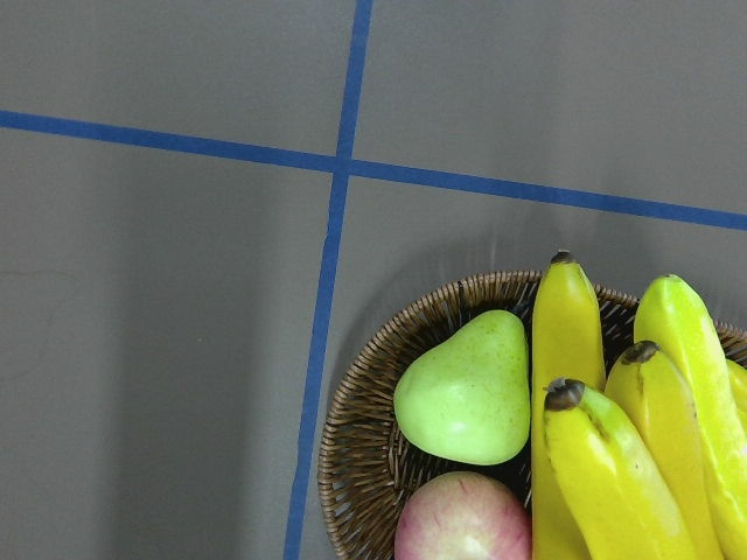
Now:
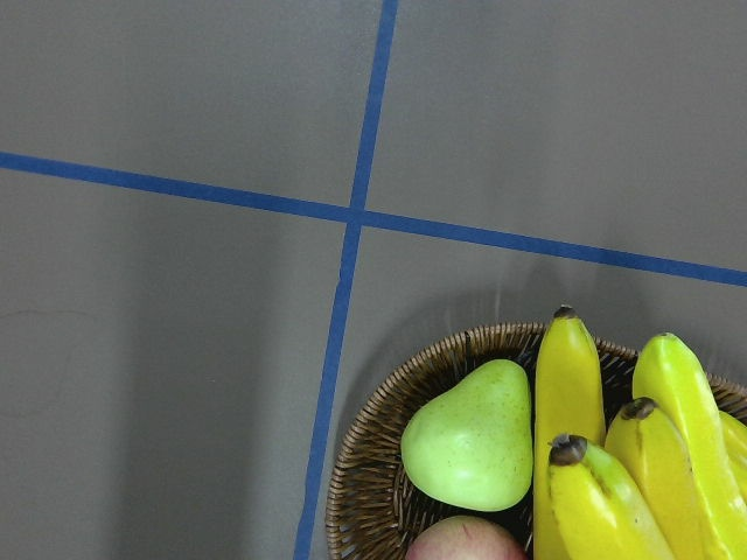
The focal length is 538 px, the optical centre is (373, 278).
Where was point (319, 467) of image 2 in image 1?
[311, 426]
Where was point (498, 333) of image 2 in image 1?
[493, 282]
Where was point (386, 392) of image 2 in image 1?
[377, 346]
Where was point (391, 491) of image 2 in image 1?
[386, 449]
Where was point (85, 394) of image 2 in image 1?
[69, 357]
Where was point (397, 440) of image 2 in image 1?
[390, 396]
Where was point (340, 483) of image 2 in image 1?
[331, 440]
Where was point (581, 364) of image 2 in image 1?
[580, 310]
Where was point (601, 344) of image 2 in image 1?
[601, 291]
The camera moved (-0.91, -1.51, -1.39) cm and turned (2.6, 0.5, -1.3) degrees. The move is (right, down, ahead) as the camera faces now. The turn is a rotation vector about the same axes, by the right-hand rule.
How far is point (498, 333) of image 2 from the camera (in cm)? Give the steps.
Match in image 1: (493, 282)
Lens distortion: small
With the camera's turn undone = (493, 282) rotated by (-2.6, -0.5, 1.3) degrees = (488, 309)
Shift in y = 309 - 333 = -24 px
Pixels from centre = 309 - 278 = 31 px
Depth = (focal length * move down - pixels from centre * move ahead) / shift = (538 * (-1.51) - 31 * (-1.39)) / (-24) = (-812.38 - (-43.09)) / (-24) = -769.29 / (-24) = 32.1 cm
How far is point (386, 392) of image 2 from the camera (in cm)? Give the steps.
Match in image 1: (377, 346)
Lens distortion: small
With the camera's turn undone = (377, 346) rotated by (-2.6, -0.5, 1.3) degrees = (370, 371)
Shift in y = 371 - 392 = -21 px
Pixels from centre = 371 - 278 = 93 px
Depth = (focal length * move down - pixels from centre * move ahead) / shift = (538 * (-1.51) - 93 * (-1.39)) / (-21) = (-812.38 - (-129.27)) / (-21) = -683.11 / (-21) = 32.5 cm
